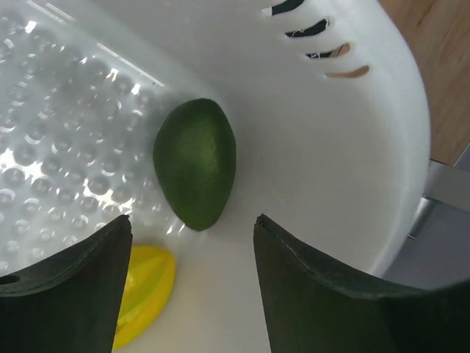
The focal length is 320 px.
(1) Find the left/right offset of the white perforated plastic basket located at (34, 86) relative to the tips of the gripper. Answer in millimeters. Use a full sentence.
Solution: To line the gripper up with the white perforated plastic basket located at (34, 86), it needs to move 104 millimeters to the left.
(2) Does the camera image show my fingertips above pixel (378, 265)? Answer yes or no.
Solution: Yes.
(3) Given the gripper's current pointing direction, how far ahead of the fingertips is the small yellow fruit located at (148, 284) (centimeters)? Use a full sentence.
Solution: Along where the gripper points, the separation between its tips and the small yellow fruit located at (148, 284) is 1.5 centimeters.
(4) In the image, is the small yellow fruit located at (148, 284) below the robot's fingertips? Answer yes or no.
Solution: Yes.
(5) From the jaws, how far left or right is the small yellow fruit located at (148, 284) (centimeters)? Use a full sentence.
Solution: Compared with the fingertips, the small yellow fruit located at (148, 284) sits off to the side by 3.4 centimeters to the left.
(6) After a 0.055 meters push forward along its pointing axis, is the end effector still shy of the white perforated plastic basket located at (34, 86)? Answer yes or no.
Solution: Yes.
